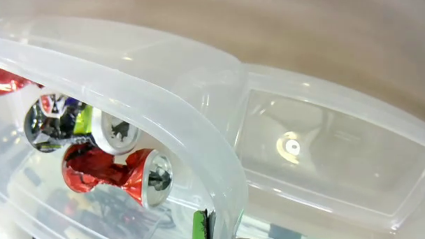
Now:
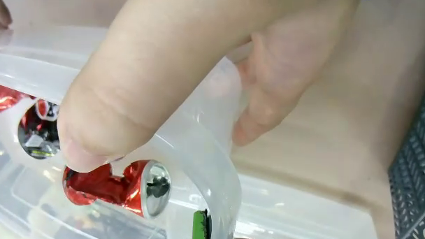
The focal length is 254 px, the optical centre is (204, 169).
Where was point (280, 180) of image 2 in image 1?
[347, 81]
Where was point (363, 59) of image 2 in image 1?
out of view
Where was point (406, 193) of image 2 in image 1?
out of view
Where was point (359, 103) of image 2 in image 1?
out of view
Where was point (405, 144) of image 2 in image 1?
out of view
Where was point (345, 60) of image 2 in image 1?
out of view
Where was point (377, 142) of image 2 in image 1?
out of view
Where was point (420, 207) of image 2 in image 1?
out of view
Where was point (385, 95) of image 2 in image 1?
out of view
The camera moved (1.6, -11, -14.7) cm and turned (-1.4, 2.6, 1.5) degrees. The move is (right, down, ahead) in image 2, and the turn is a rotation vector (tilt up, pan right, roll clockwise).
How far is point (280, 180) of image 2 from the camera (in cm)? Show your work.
Same point in image 1: (347, 81)
Lens distortion: too large to triangulate
Depth by eye ~ 36.1 cm
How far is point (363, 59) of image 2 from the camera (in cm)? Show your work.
Same point in image 1: out of view, so can't triangulate
Depth by eye ~ 21.2 cm
